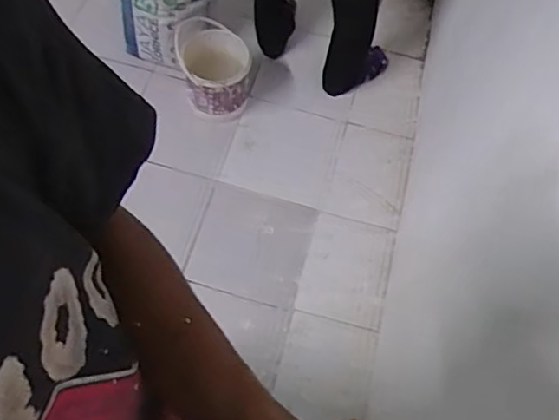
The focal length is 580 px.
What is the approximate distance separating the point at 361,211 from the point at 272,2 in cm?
58.3

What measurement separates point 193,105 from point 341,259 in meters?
0.57

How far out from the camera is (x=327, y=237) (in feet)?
4.88

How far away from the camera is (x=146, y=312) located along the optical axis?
0.41 meters

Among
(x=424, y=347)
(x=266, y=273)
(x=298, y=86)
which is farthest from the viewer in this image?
(x=298, y=86)

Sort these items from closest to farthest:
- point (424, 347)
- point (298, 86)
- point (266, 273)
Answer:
point (424, 347)
point (266, 273)
point (298, 86)

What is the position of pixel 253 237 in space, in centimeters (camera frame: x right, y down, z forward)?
(-6.7, 7.0, 149.9)

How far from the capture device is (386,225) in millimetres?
1502

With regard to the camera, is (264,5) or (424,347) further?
(264,5)

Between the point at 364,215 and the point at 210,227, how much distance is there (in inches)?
15.75

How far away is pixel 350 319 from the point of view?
4.636 ft

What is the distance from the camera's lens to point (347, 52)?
5.089 feet

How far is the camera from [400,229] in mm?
1440

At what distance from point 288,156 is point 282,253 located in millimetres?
267

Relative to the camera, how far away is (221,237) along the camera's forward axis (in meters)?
1.50

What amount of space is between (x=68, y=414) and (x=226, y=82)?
1.26 m

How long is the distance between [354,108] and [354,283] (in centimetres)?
49.6

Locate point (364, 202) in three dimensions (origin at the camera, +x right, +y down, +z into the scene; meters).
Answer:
(0.222, -0.019, 1.526)

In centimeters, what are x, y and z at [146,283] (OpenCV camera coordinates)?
(-9.3, 5.1, 40.9)

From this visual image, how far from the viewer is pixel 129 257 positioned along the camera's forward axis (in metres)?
0.41

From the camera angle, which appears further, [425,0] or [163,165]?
[425,0]

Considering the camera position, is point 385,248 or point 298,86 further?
point 298,86

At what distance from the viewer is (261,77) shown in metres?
1.67
